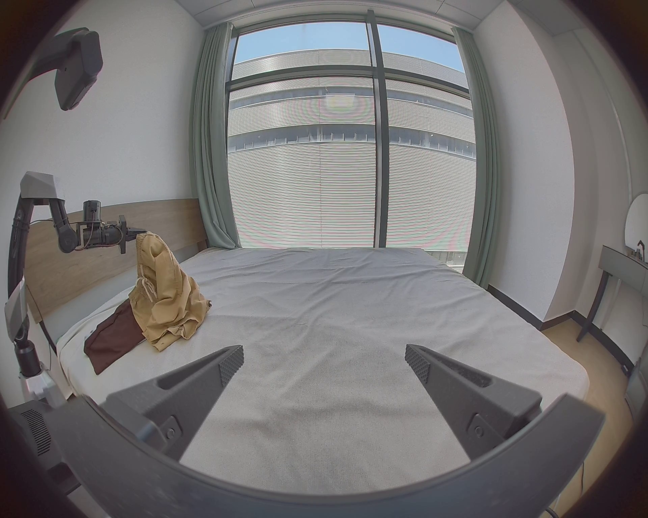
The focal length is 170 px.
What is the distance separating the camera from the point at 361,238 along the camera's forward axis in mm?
1603

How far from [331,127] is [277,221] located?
37.85 inches

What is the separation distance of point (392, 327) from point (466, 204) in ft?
5.165

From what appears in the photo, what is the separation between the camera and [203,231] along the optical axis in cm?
142.8

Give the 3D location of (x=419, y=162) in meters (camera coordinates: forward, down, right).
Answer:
(1.264, -0.831, 0.816)

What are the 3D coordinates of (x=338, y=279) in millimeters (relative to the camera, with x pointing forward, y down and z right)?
(851, 98, 74)

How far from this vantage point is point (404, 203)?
1374 mm

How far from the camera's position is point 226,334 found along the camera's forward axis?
0.474m

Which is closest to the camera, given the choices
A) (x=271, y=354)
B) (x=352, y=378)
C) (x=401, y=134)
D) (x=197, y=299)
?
(x=352, y=378)

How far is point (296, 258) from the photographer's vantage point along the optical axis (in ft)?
3.887

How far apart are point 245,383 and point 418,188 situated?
65.71 inches

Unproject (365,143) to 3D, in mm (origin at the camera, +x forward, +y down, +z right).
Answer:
(1347, -1022, 365)

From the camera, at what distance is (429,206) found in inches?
53.80

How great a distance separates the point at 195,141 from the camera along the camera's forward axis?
111.7 centimetres

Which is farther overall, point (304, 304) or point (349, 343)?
point (304, 304)

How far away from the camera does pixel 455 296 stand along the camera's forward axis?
645 mm

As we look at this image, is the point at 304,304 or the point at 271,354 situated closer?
the point at 271,354

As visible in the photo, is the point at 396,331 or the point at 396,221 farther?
the point at 396,221

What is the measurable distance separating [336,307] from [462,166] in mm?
1719

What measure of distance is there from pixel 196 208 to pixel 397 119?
1.926 meters

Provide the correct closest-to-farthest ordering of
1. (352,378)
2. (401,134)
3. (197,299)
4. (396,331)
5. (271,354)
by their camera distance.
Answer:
(352,378) < (271,354) < (396,331) < (197,299) < (401,134)

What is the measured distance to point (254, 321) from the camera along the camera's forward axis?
1.776 ft

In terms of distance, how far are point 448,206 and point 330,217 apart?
42.90 inches
